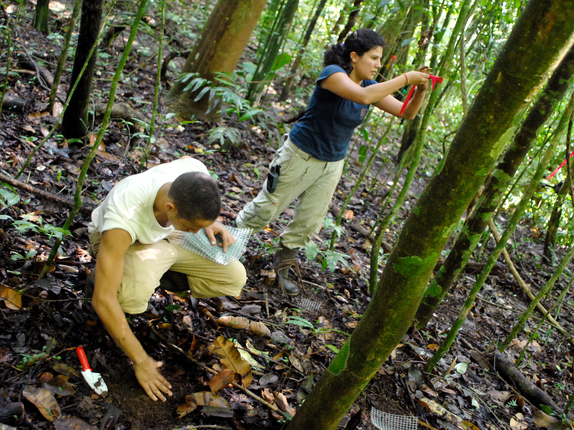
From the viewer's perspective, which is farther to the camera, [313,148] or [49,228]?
[313,148]

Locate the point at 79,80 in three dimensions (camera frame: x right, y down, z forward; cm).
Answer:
(-173, -113, 359)

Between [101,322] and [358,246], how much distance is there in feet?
9.24

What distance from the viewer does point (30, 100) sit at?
4.22 metres

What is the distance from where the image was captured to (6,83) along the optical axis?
3.19m

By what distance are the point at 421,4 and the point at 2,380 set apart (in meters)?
4.10

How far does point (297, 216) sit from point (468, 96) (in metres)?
4.86

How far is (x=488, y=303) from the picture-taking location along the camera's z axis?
403 centimetres

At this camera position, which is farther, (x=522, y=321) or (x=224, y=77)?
(x=224, y=77)

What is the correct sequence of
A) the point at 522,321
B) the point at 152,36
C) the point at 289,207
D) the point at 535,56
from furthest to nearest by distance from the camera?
the point at 152,36 → the point at 289,207 → the point at 522,321 → the point at 535,56

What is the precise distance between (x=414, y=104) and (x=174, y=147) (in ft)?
8.93

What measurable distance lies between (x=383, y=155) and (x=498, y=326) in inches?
171

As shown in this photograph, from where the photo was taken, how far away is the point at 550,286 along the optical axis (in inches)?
129

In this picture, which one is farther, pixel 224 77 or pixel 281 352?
pixel 224 77

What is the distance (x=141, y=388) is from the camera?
213 cm

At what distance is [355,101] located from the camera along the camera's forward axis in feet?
9.07

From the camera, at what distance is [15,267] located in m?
2.48

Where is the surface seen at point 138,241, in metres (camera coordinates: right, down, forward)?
(-0.78, 0.14, 2.27)

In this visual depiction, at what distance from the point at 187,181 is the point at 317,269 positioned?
2065 millimetres

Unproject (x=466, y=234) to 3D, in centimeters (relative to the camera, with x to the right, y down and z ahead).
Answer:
(119, 13, 291)

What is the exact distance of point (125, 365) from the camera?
2219 millimetres

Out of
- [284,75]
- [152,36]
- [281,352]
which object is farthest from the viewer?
[284,75]

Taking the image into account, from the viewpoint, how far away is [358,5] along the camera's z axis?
654cm
